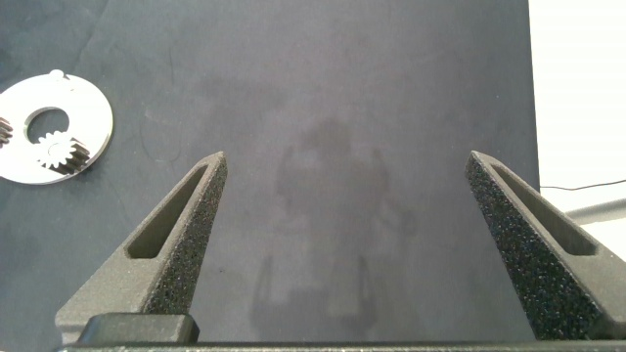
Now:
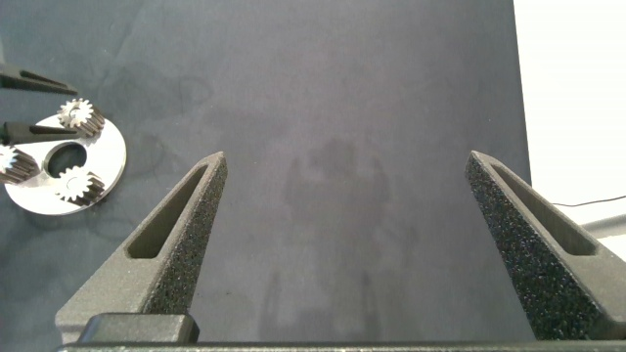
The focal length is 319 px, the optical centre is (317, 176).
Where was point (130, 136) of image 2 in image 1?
[117, 103]
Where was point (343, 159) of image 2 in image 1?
[344, 134]
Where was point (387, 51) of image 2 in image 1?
[393, 20]
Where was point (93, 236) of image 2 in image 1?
[77, 208]
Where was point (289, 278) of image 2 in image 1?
[285, 255]
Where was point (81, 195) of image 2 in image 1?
[64, 162]
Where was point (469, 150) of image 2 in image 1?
[475, 127]
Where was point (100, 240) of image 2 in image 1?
[85, 213]
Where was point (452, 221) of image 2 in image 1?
[456, 200]
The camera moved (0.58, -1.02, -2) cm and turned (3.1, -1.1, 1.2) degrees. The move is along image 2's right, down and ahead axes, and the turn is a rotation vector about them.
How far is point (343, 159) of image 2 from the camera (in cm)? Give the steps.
In image 1: (344, 134)
Lens distortion: small
Corrected for the turn = (344, 134) rotated by (-3.1, 1.1, -1.2) degrees = (349, 151)
Disparity in y = 151 − 159 = -8 px, too small to triangulate
Depth by eye ≈ 41.5 cm
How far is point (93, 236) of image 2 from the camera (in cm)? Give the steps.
In image 1: (77, 208)
Lens distortion: small
Corrected for the turn = (77, 208) rotated by (-3.1, 1.1, -1.2) degrees = (86, 230)
Disparity in x = 86 − 93 = -7 px, too small to triangulate
Depth by eye ≈ 37.1 cm
